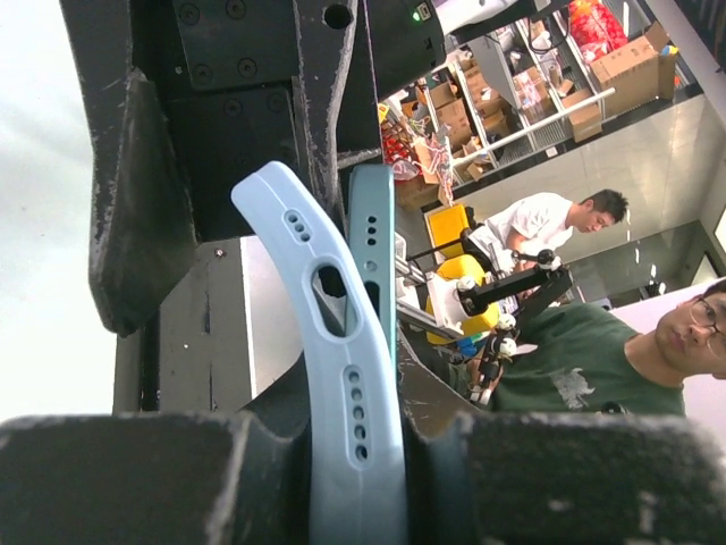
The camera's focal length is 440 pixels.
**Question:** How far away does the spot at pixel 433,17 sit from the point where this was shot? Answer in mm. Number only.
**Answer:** 213

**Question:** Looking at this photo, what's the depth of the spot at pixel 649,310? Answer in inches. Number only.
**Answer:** 65.8

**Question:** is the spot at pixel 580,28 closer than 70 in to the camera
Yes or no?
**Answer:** No.

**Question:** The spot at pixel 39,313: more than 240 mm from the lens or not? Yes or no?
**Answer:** Yes.

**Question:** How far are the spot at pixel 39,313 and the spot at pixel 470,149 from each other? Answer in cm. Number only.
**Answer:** 432.9

